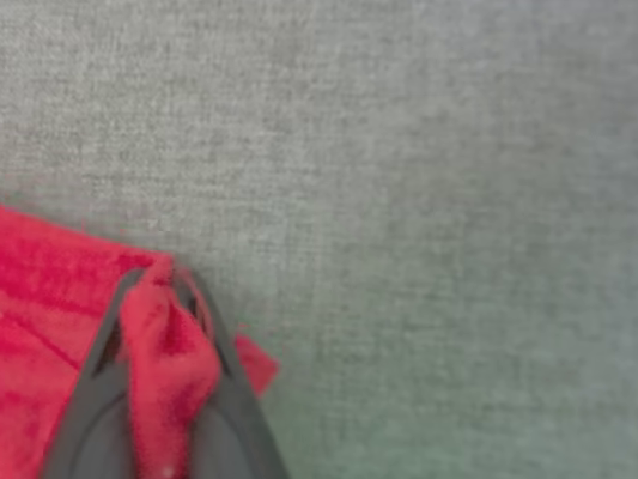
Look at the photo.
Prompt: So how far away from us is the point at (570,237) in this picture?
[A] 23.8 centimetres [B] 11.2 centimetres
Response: [B]

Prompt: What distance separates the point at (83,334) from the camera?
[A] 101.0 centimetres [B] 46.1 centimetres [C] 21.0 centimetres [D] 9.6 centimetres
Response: [D]

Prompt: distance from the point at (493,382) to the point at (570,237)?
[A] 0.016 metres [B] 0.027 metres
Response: [B]

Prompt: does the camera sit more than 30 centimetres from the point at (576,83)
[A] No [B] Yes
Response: [A]

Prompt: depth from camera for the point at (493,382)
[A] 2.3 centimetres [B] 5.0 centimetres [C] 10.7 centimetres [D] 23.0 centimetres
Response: [C]

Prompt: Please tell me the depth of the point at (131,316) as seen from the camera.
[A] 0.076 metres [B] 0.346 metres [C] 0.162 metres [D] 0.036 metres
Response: [A]

